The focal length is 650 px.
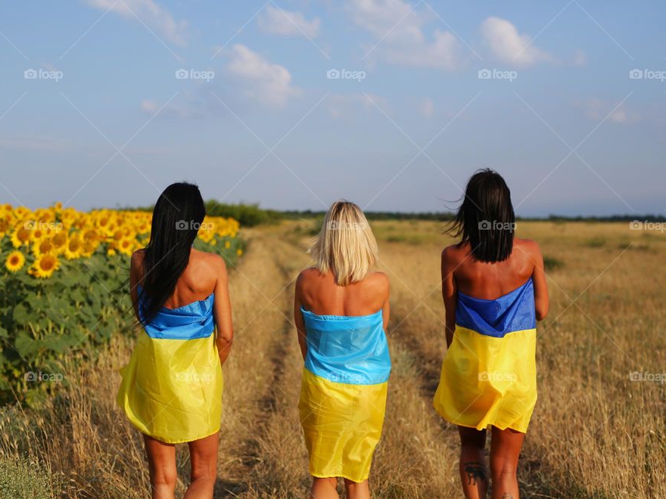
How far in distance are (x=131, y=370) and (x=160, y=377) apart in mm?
238

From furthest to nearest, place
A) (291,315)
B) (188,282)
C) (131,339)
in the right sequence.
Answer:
1. (291,315)
2. (131,339)
3. (188,282)

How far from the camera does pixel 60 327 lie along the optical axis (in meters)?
7.22

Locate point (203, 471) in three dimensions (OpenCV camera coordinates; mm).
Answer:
(-726, 1250, 3645)

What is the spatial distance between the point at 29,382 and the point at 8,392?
21 cm

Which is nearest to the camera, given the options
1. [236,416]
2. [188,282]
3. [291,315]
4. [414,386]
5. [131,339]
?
[188,282]

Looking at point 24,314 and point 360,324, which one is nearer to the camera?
point 360,324

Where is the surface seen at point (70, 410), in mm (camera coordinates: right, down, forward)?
(-2202, 1357, 5436)

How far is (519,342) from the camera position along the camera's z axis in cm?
384

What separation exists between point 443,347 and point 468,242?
569 centimetres

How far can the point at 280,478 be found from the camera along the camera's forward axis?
189 inches

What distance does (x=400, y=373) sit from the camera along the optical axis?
25.5 ft

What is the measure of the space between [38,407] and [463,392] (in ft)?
13.4

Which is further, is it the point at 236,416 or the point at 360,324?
the point at 236,416

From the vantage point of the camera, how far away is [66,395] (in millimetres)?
5975

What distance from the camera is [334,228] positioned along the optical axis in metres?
3.50

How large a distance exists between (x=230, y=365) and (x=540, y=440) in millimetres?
3650

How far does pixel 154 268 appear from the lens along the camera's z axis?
3459mm

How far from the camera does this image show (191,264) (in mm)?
3526

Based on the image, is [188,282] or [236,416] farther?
[236,416]

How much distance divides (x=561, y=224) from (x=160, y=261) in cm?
7018

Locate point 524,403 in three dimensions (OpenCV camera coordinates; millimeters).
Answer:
(1123, 906, 3813)

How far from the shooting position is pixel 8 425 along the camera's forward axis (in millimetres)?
5162
